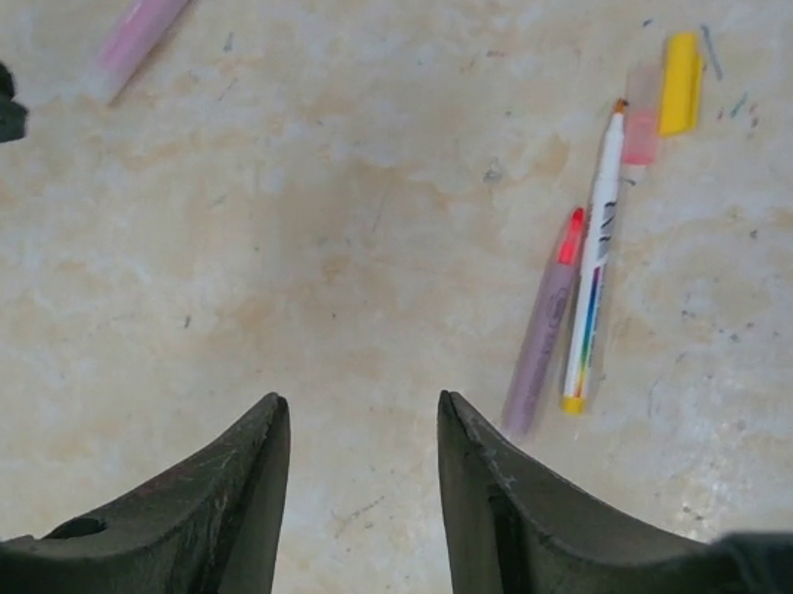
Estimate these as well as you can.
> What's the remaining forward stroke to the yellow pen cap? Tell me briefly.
About 16 cm, forward only.
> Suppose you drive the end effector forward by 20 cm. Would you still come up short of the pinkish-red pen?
No.
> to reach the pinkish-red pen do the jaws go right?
Yes.
